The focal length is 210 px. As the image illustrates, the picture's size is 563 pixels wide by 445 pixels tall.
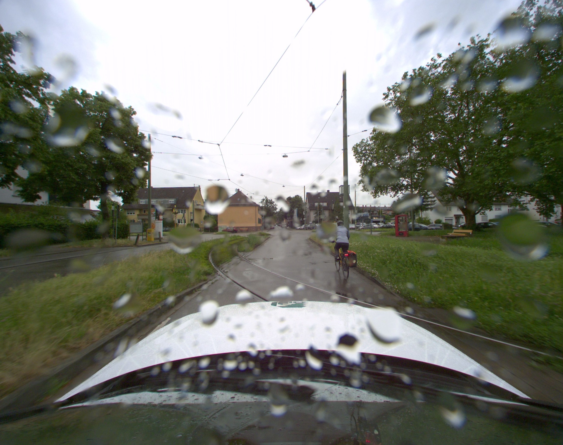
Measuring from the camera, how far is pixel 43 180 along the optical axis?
45.6 feet

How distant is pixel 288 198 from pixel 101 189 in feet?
209

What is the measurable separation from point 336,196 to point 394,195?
4828 centimetres

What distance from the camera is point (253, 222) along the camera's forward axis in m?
54.9

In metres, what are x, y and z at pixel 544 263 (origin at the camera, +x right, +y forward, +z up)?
(5.74, 4.67, -0.92)

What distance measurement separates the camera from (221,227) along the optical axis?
2120 inches

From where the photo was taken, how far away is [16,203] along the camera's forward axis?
62.8 ft

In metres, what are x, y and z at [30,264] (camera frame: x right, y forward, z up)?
(-11.15, 9.22, -1.87)

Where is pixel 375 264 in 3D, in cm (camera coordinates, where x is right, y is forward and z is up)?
(277, 647, -131)

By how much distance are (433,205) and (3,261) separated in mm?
78391

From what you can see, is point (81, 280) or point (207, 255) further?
point (207, 255)

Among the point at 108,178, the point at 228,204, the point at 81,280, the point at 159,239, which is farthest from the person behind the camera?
the point at 228,204

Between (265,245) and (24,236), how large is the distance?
18.0 m

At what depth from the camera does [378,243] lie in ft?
35.5

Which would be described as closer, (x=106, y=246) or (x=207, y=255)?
(x=207, y=255)

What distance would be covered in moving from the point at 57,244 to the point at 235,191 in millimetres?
46378

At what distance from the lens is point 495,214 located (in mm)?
58851

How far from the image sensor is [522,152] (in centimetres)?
1373

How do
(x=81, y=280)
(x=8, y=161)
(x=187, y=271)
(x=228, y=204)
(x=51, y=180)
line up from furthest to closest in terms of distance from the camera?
1. (x=228, y=204)
2. (x=51, y=180)
3. (x=8, y=161)
4. (x=187, y=271)
5. (x=81, y=280)

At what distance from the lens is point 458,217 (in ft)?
194

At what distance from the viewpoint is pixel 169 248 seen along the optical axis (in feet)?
34.3

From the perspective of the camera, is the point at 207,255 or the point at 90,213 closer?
the point at 207,255

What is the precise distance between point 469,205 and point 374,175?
12.5 metres
